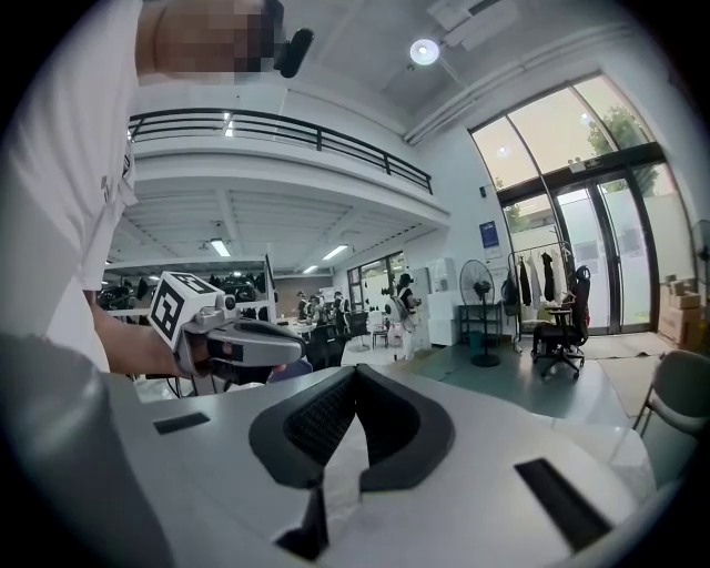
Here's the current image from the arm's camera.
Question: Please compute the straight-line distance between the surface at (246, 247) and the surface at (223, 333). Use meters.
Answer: around 4.42 m

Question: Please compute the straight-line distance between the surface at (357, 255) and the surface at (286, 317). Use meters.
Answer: around 2.81 m

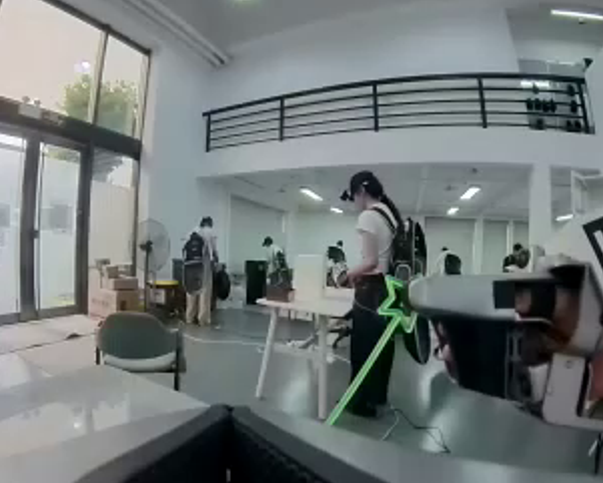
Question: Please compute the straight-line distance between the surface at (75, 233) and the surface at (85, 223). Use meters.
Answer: around 0.21 m

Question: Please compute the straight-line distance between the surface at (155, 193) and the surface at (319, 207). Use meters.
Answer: around 3.74 m

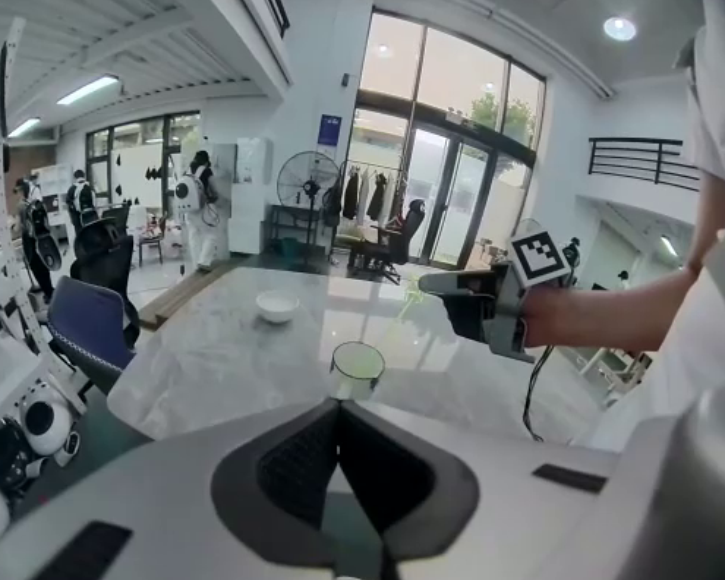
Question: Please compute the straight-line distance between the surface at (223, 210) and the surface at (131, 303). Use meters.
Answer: around 2.29 m

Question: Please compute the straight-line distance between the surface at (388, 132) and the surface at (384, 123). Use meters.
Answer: around 0.17 m

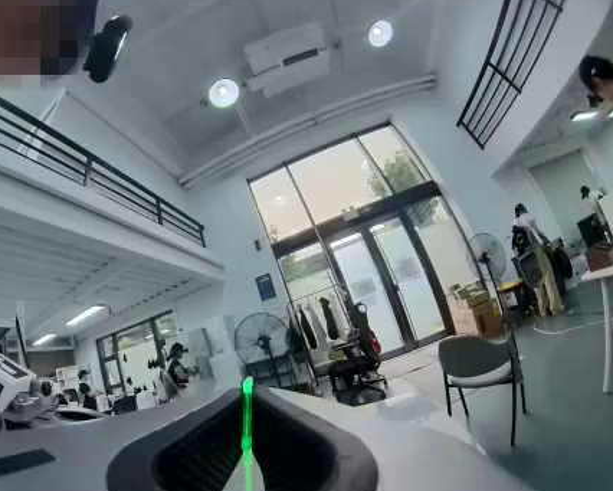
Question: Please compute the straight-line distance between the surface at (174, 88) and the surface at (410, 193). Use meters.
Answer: around 5.15 m

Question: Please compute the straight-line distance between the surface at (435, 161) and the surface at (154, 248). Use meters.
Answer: around 5.25 m

